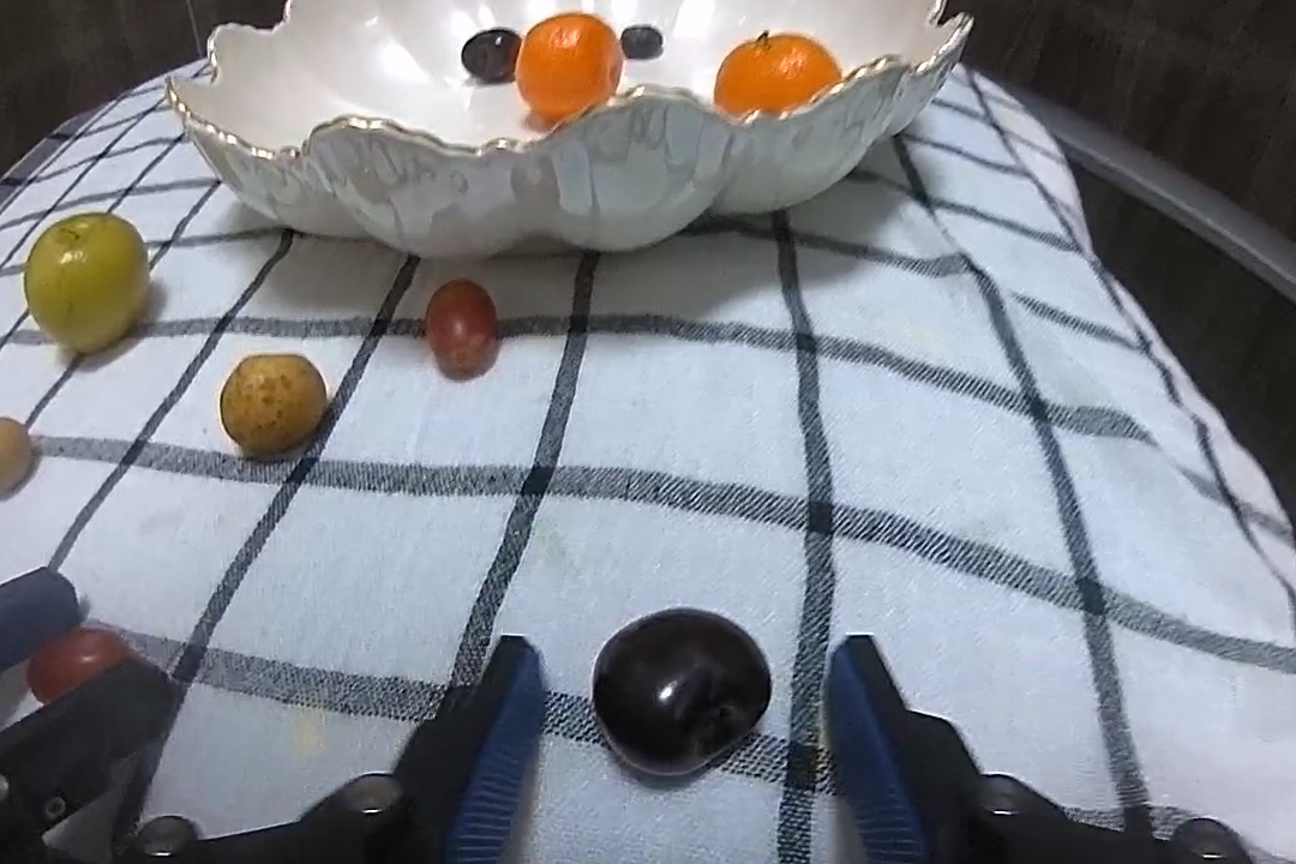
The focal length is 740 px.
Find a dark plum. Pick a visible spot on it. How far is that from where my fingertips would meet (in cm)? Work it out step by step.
Where the fingertips would meet: at (689, 657), depth ≈ 12.9 cm
Dark plum: at (681, 693), depth ≈ 10.7 cm
Forward = object depth - fingertip depth = 10.7 - 12.9 = -2.2 cm
Right of the fingertips ≈ -0.1 cm
Down from the fingertips ≈ -0.1 cm
Distance = sqrt(forward^2 + right^2 + down^2) = sqrt((-2.2)^2 + (-0.1)^2 + (-0.1)^2) = 2.2 cm
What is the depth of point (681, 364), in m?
0.18
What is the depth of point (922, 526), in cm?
14.9
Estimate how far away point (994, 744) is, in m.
0.12
